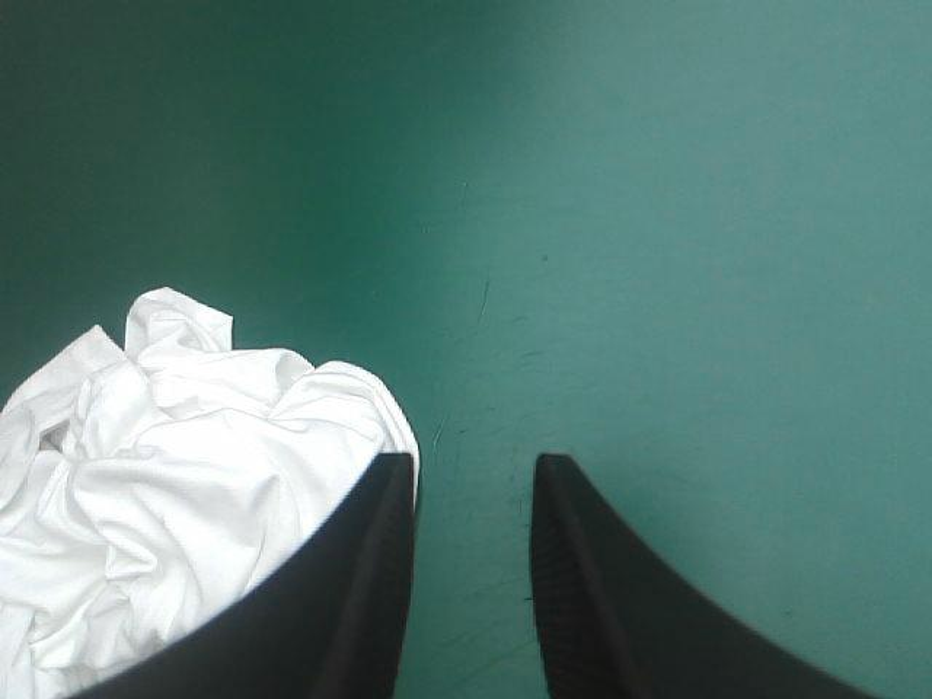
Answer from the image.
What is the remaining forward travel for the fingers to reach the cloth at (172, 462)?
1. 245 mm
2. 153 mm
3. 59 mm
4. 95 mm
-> 1. 245 mm
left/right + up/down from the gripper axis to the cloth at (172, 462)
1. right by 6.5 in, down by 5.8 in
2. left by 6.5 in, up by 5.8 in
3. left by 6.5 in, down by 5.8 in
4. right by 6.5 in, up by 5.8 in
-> 3. left by 6.5 in, down by 5.8 in
